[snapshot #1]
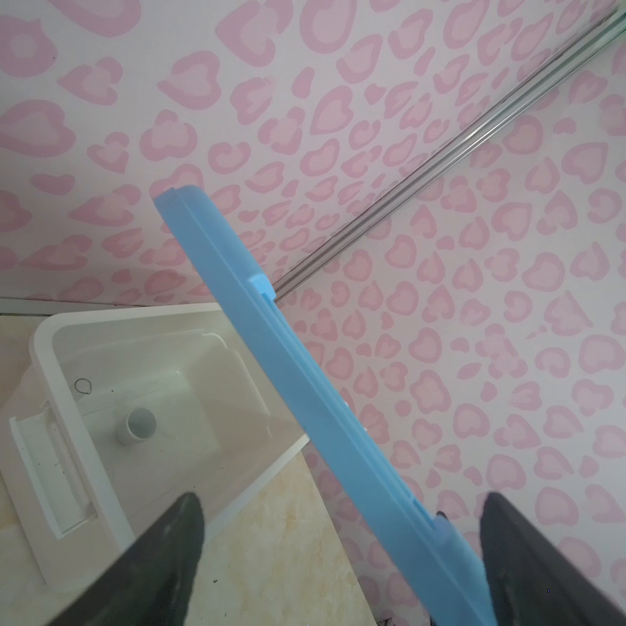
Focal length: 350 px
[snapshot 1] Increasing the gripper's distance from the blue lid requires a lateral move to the left.
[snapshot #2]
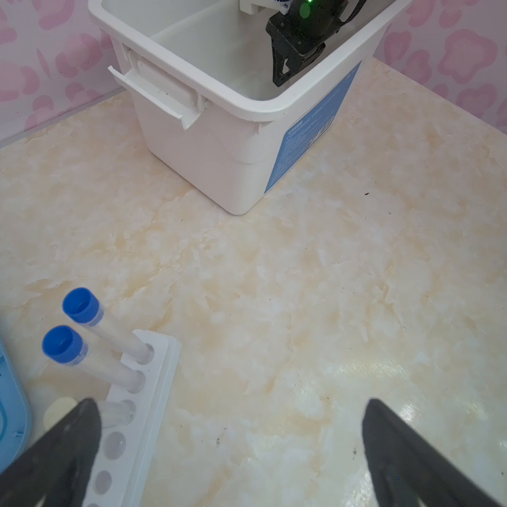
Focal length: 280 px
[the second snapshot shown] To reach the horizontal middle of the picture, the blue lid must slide right.
